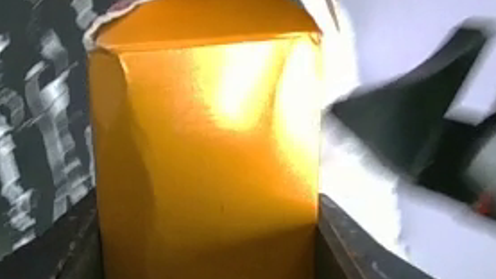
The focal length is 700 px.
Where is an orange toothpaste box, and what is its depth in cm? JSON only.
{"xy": [205, 127], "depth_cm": 11.1}
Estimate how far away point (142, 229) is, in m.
0.11
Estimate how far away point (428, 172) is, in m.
0.36
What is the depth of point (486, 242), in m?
0.79
